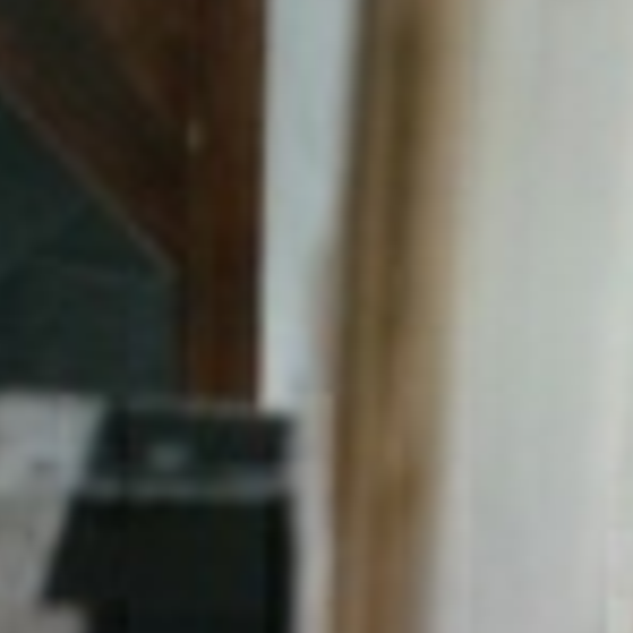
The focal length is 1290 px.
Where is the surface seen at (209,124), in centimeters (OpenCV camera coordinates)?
(-2.4, -4.4, 29.5)

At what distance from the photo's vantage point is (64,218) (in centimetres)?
61.7

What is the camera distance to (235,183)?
26.3cm

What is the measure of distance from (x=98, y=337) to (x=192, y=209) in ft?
1.088

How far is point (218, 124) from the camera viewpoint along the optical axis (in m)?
0.285

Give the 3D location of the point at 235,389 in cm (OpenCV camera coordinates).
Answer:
(-1.6, 1.4, 25.7)

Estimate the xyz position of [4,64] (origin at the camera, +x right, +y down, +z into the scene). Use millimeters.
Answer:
(-83, -67, 349)

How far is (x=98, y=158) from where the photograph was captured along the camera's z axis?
13.94 inches

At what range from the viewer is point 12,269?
62.5 centimetres

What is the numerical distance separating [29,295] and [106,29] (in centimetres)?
30.3

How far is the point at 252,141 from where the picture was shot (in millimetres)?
246

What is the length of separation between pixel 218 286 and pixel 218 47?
2.15 inches

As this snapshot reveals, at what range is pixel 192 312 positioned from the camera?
1.016 ft

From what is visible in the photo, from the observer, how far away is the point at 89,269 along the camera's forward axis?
24.58 inches

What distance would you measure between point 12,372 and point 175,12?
33.6cm

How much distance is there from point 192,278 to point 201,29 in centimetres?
6.0

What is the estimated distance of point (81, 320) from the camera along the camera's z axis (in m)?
0.633
